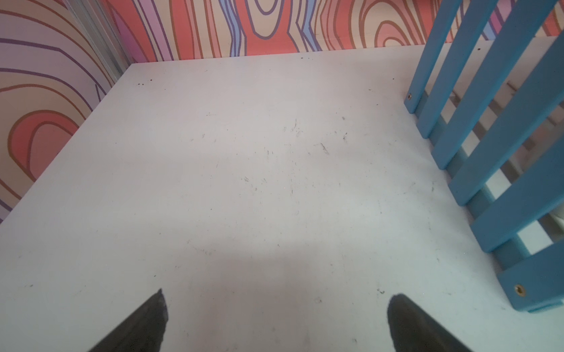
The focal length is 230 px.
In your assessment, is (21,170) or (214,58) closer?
(21,170)

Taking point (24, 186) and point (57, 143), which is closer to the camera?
point (24, 186)

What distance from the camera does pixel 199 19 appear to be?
36.9 centimetres

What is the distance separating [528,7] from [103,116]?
0.41m

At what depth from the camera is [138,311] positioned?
0.08 metres

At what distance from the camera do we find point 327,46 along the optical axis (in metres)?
0.40

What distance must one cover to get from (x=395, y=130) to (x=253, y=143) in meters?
0.15

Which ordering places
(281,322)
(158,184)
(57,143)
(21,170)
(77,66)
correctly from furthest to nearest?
(77,66)
(57,143)
(21,170)
(158,184)
(281,322)

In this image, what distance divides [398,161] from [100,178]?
0.30 metres

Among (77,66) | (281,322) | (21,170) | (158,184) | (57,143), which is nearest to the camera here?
(281,322)

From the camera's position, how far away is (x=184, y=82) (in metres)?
0.34

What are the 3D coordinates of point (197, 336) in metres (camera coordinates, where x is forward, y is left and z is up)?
(0.143, 0.055, -0.098)

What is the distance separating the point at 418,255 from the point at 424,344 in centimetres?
11.2

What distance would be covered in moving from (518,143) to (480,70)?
2.24 inches

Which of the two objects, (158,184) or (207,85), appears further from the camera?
(207,85)

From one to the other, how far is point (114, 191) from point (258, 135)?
0.513ft

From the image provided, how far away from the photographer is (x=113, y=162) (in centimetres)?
24.2

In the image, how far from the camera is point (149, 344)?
0.08 metres

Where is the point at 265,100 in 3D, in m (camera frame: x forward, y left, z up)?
(0.297, 0.022, 0.093)

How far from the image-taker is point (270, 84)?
12.63 inches

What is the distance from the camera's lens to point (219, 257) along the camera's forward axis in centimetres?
17.4

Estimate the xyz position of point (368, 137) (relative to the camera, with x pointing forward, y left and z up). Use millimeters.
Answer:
(245, -92, 39)

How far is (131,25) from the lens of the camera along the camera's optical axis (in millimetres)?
374
